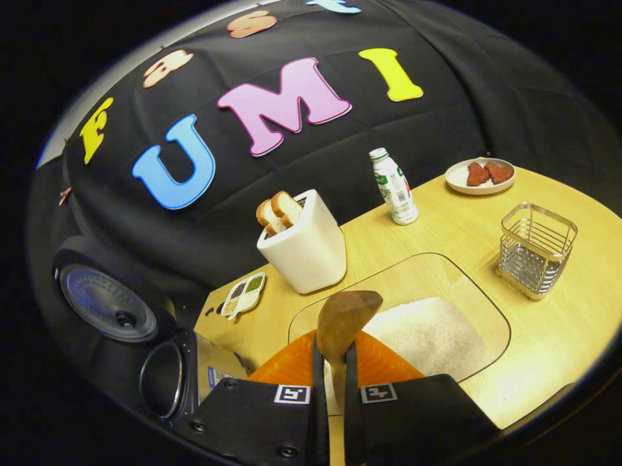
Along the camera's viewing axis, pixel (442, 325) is 19.5 cm out.
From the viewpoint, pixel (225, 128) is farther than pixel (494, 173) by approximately 20.1 cm.
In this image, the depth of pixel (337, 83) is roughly 51.4 cm.
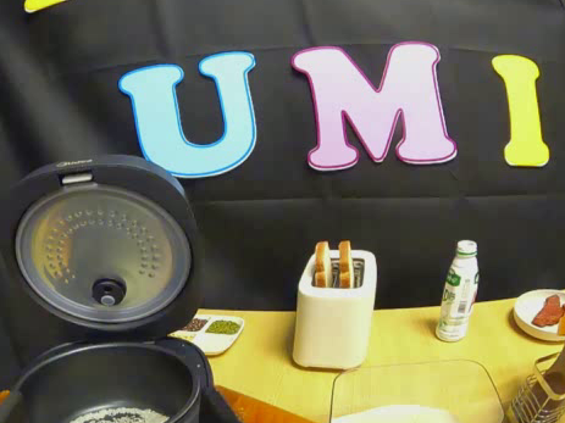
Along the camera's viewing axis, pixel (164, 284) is 44.2 cm out.
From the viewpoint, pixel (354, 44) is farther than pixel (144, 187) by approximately 45.9 cm.
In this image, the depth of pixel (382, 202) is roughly 88.9 cm.
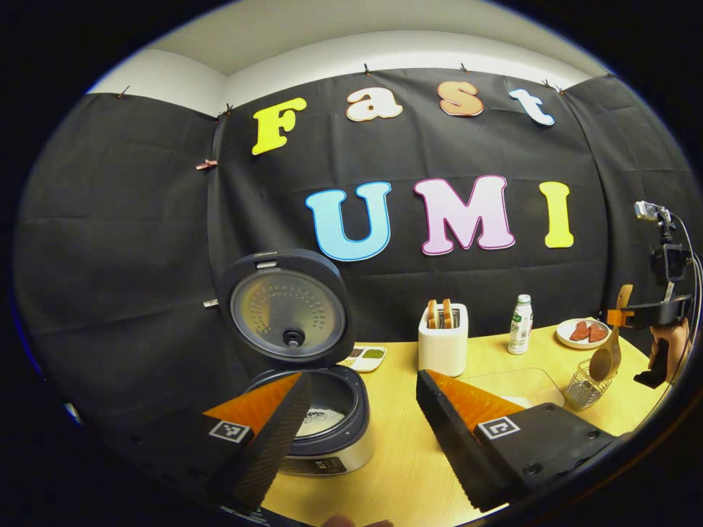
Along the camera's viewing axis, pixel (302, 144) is 85.9 cm out.
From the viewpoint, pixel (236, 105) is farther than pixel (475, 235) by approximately 15.0 cm.
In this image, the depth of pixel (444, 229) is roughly 77.7 cm.
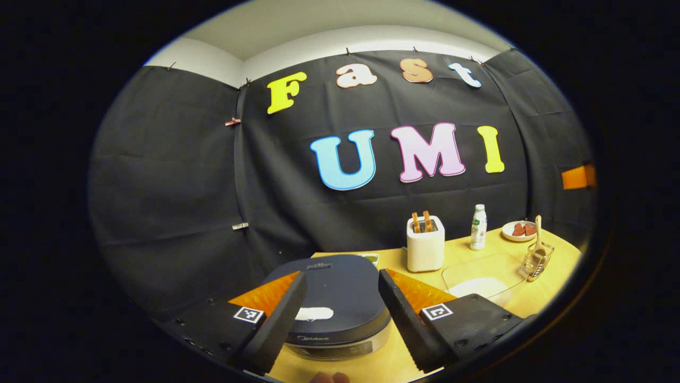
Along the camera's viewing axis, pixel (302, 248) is 91.2 cm out.
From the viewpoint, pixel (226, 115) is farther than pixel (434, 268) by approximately 35.4 cm.
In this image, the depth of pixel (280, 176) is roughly 87.7 cm.
